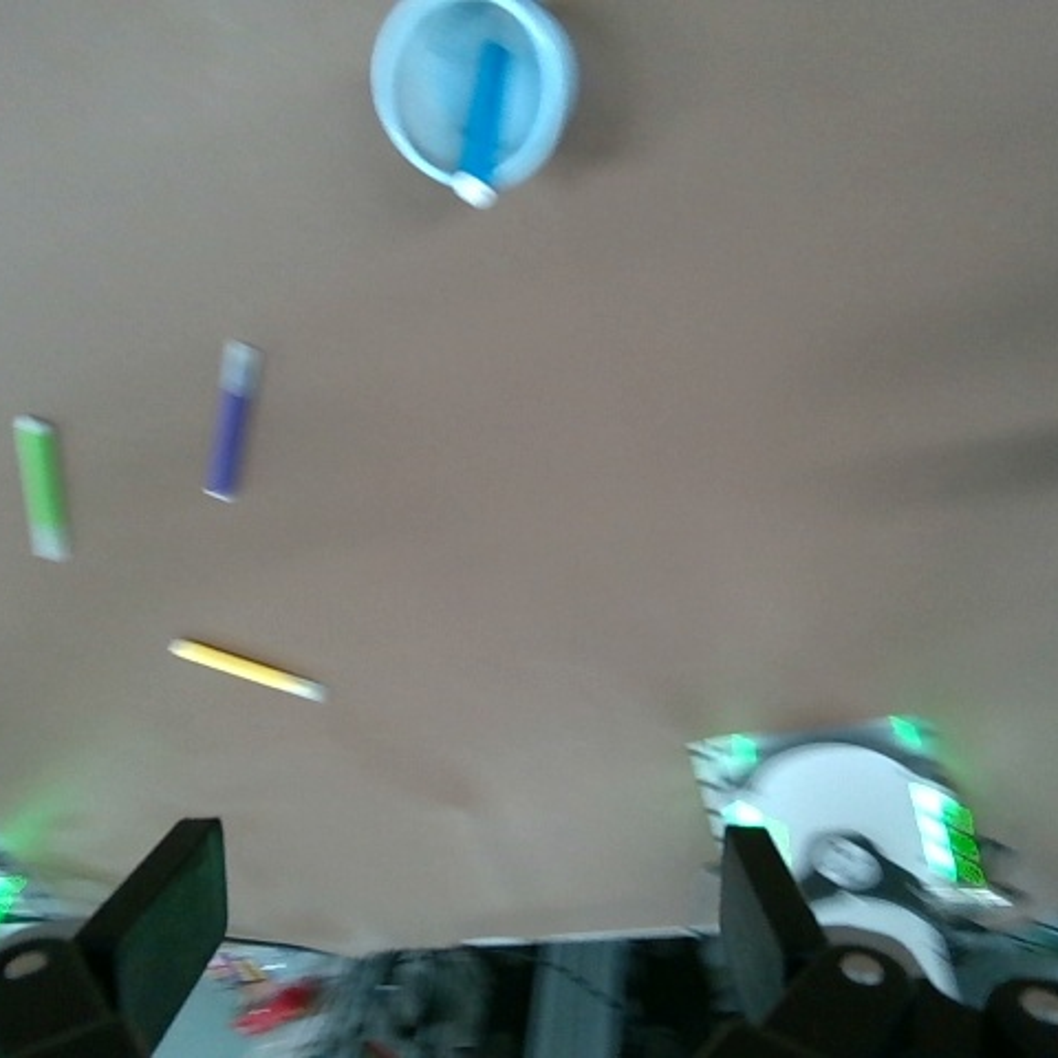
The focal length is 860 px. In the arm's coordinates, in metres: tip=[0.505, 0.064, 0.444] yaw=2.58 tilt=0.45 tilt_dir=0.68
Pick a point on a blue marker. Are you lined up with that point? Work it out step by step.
Blue marker: pixel (472, 181)
Where the gripper would land: (621, 268)
Offset right in the image ≈ -0.071 m
Offset up in the image ≈ 0.068 m
Image right, in the arm's axes = (cos(yaw), sin(yaw)) = (cos(2.58), sin(2.58)) = (-0.846, 0.533)
Image up, in the arm's axes = (-sin(yaw), cos(yaw)) = (-0.533, -0.846)
Move = offset right * image right + offset up * image up = -0.071 * (-0.846, 0.533) + 0.068 * (-0.533, -0.846) = (0.024, -0.095) m
New position = tip + move = (0.505, 0.064) + (0.024, -0.095) = (0.529, -0.031) m
Length of the move = sqrt(0.024^2 + (-0.095)^2) = 0.098 m
Lined up (within 0.02 m)? 0.098 >= 0.02, so no
